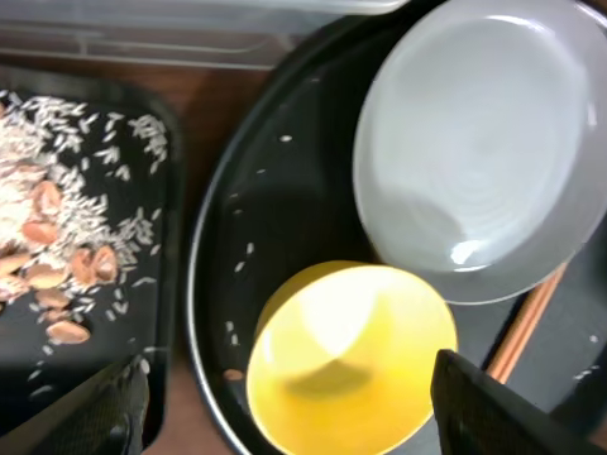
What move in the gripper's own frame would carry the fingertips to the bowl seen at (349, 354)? right: 3.8 centimeters, down: 11.9 centimeters and forward: 13.4 centimeters
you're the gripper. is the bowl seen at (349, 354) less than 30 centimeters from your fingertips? yes
